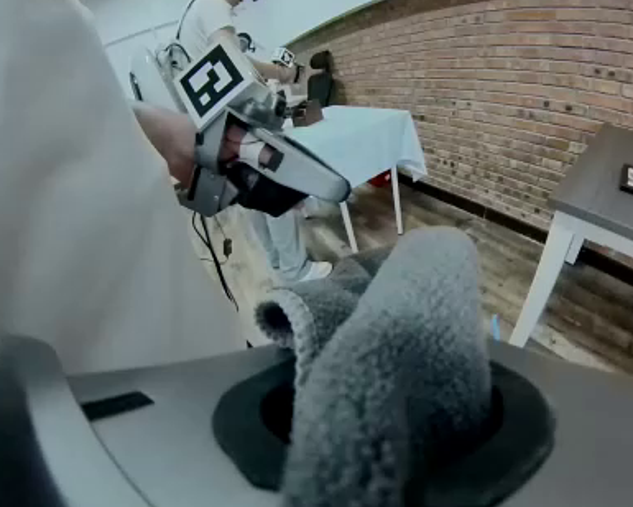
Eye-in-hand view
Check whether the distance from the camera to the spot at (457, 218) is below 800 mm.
No.

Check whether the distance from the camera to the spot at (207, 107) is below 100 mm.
No.

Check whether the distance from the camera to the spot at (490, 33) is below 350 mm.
No.

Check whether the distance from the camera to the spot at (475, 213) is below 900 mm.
No.

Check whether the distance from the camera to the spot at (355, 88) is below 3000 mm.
Yes.

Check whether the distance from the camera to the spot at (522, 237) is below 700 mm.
No.

